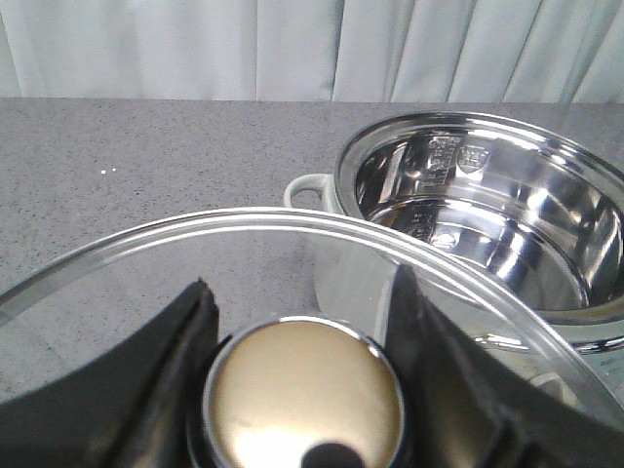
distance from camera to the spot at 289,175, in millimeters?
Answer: The depth is 576 millimeters.
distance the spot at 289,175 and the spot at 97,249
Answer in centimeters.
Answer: Just about 40.0 centimeters.
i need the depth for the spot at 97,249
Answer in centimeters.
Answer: Around 18.4 centimeters.
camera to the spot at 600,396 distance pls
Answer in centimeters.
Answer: Close to 15.3 centimeters.
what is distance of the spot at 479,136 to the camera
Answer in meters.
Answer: About 0.433 meters.
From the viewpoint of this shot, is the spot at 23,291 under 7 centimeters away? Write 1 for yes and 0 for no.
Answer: 0
